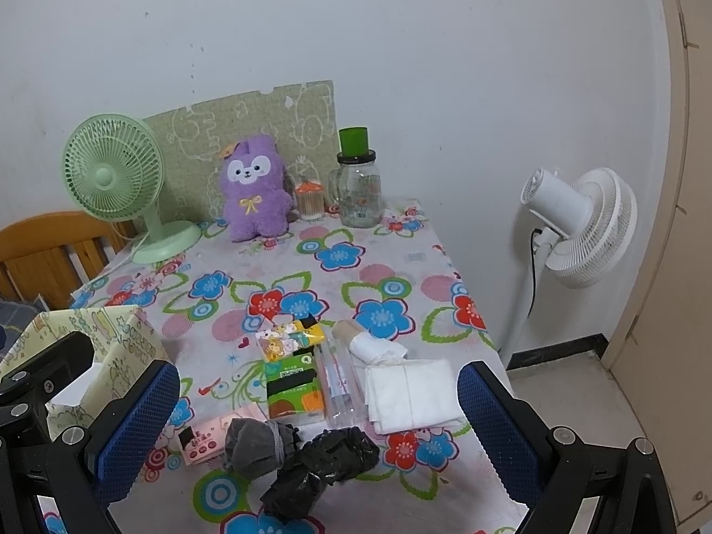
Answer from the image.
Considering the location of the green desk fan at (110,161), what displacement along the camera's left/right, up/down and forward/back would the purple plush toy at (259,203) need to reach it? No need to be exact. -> 25 cm to the left, 6 cm up, 14 cm back.
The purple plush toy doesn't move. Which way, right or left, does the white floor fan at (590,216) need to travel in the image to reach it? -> Left.
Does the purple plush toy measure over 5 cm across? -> Yes.
